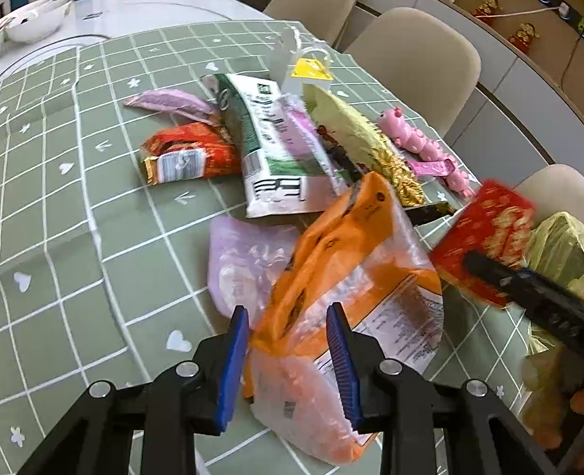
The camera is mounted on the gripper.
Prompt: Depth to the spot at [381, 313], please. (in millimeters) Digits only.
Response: 162

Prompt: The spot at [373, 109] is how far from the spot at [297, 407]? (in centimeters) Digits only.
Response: 35.8

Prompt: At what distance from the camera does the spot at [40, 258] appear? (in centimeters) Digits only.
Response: 15.1

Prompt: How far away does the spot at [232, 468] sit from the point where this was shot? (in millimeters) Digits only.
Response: 125

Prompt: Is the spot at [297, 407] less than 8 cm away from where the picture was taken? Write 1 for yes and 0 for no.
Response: 0

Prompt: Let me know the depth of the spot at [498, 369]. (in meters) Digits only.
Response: 0.204

